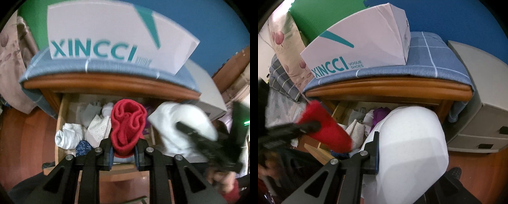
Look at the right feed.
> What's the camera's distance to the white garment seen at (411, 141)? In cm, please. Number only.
8.2
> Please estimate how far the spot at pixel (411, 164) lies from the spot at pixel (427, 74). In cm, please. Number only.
12.5
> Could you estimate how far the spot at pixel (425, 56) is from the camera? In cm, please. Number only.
17.7
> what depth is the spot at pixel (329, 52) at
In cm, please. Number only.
18.5
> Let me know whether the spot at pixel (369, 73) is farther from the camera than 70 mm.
Yes
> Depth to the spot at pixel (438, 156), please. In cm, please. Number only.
6.8
